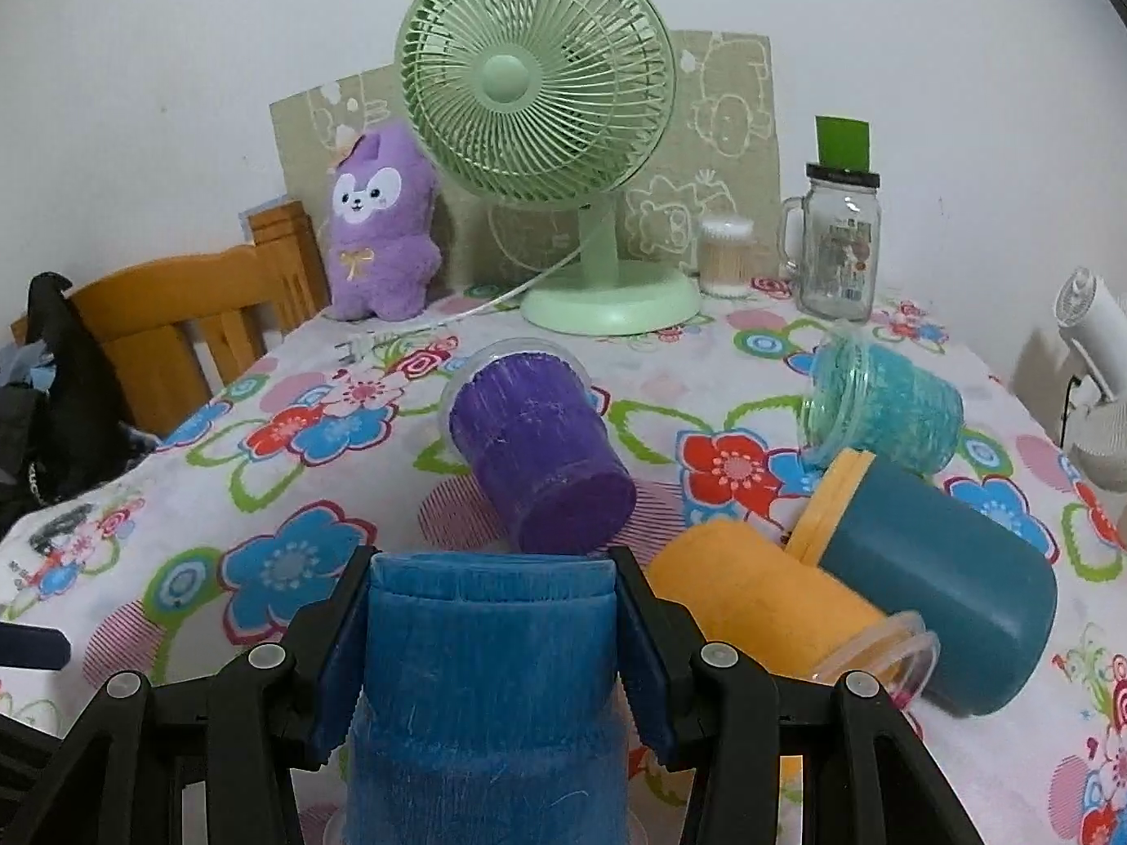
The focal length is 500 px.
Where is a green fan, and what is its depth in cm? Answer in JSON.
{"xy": [534, 58], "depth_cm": 26.2}
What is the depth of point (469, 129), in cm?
31.7
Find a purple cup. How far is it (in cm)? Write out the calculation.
Position in the image: (520, 415)
Opposite edges: (477, 481), (599, 418)
Size in pixels = sqrt((599 - 477)**2 + (481 - 418)**2) = 137 px
True size ~ 5.8 cm
Depth = focal length * true size / size in pixels = 500 * 5.8 / 137 = 21.2 cm
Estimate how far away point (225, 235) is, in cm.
62.5
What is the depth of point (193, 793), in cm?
12.7
